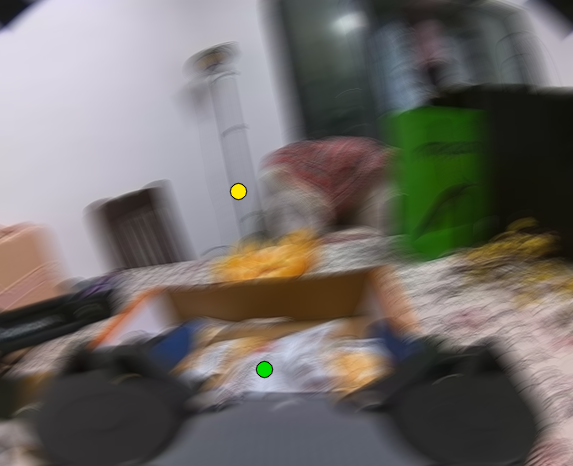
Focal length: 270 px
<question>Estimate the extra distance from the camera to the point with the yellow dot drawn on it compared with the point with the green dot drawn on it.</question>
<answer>The gap is 1475 millimeters.</answer>
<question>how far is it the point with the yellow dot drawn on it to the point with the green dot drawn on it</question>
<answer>Approximately 1593 millimeters.</answer>
